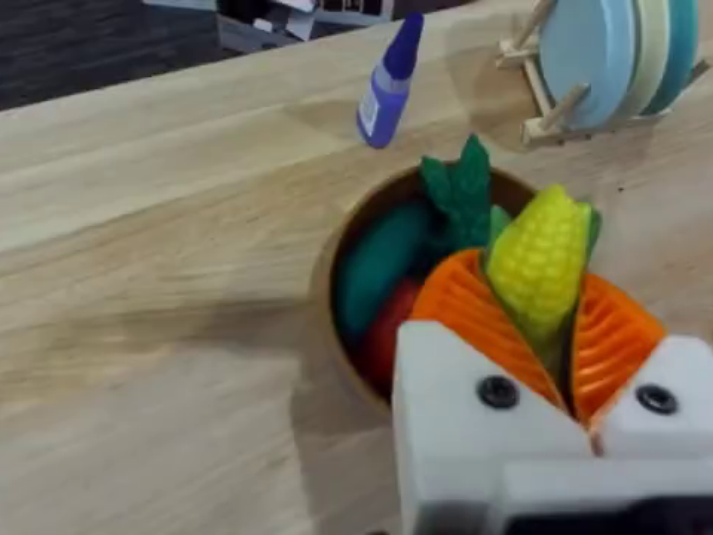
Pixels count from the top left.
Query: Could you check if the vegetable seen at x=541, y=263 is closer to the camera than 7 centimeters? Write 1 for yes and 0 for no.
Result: 0
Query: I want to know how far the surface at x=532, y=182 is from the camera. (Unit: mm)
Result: About 419 millimeters.
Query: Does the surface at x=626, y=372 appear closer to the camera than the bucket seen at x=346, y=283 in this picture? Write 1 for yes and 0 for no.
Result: 1
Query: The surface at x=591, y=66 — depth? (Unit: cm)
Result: About 34.0 centimeters.
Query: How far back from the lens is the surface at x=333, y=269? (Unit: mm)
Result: About 279 millimeters.
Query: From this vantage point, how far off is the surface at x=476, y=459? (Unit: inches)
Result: About 3.9 inches.
